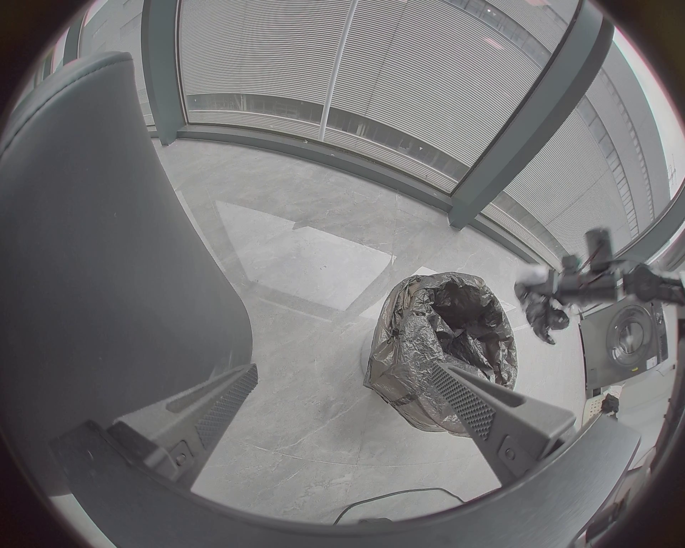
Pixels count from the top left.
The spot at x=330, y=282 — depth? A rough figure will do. 18 inches from the camera.
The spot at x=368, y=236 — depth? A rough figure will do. 22 inches from the camera.
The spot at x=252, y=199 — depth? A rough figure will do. 20 inches from the camera.
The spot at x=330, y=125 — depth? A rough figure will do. 23 inches from the camera.
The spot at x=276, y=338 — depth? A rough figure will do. 14 inches from the camera.
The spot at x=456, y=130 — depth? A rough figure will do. 19 inches from the camera.
